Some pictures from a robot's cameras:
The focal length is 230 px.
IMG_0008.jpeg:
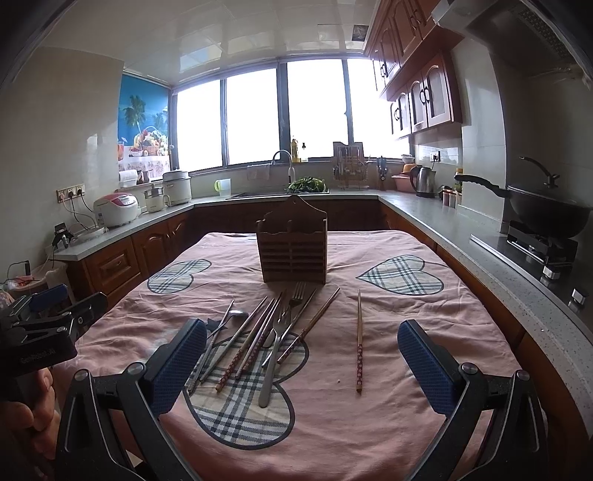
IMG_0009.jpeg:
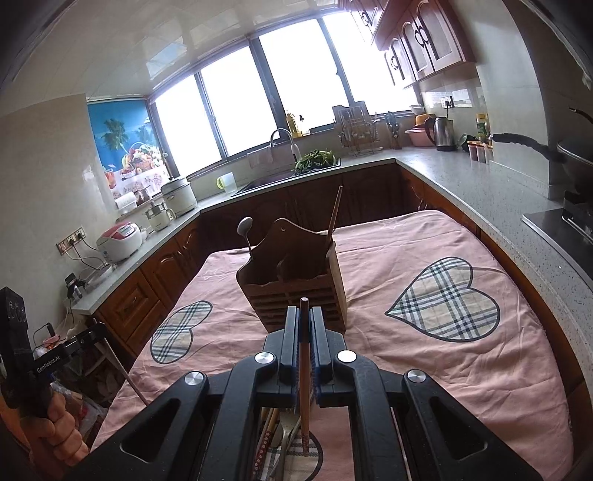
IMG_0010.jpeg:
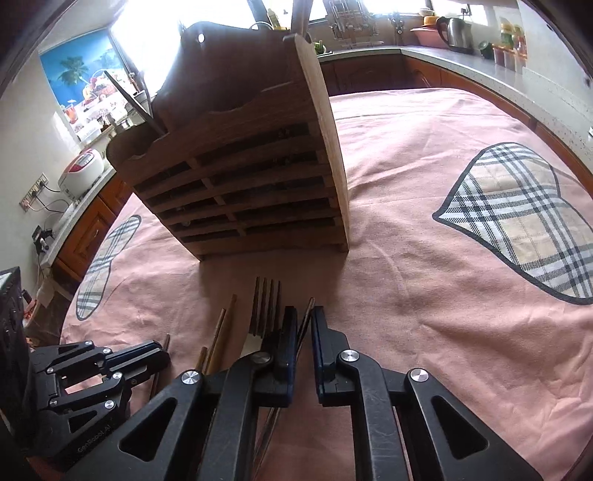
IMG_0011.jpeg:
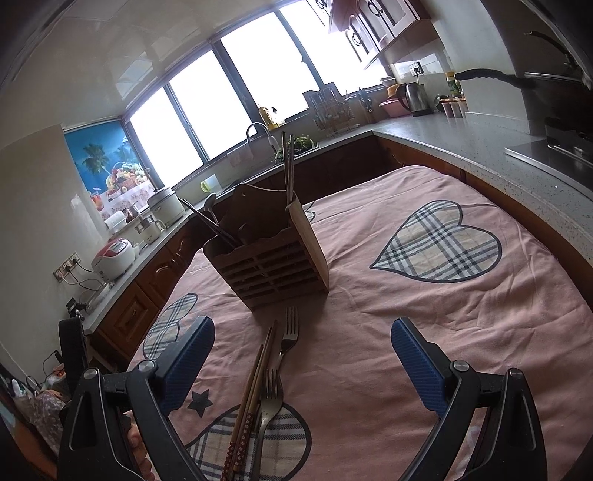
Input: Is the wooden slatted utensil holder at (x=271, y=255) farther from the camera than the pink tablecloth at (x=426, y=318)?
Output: Yes
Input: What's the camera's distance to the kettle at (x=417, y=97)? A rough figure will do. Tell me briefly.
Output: It's about 100 centimeters away.
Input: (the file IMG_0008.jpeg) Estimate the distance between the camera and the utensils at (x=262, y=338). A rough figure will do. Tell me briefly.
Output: Somewhere near 33 centimeters.
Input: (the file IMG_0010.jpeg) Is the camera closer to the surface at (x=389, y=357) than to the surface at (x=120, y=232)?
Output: Yes
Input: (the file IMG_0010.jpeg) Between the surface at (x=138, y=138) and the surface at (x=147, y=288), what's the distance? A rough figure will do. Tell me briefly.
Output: 15 centimeters or so.
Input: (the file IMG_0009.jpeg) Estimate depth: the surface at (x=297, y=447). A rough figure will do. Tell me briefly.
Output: The camera is 20 centimeters from the surface at (x=297, y=447).
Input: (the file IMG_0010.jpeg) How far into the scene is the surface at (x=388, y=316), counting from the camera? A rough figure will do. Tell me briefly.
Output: Maybe 12 centimeters.
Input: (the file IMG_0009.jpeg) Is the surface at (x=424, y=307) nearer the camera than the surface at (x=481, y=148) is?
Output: Yes
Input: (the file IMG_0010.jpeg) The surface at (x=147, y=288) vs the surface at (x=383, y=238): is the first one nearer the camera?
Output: No
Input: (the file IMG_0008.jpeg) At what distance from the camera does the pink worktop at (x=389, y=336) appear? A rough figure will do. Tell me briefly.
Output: It's roughly 31 centimeters from the lens.
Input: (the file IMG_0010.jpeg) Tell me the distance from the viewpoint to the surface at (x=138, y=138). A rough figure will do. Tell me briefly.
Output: 12 centimeters, roughly.
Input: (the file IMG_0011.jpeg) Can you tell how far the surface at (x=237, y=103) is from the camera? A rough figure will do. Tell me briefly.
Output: Depth: 174 centimeters.
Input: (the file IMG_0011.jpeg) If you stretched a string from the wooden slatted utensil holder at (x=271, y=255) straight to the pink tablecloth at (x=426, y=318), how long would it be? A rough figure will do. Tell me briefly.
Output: roughly 21 centimeters
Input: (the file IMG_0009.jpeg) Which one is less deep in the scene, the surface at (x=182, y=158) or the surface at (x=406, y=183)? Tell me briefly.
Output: That's the surface at (x=406, y=183).
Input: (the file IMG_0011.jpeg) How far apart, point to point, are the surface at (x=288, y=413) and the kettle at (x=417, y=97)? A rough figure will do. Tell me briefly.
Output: Roughly 154 centimeters in a straight line.
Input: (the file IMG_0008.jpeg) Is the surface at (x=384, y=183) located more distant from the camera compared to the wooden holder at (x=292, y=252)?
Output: Yes
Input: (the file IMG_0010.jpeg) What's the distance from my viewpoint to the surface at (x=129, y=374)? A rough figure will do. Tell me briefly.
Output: About 11 centimeters from the camera.
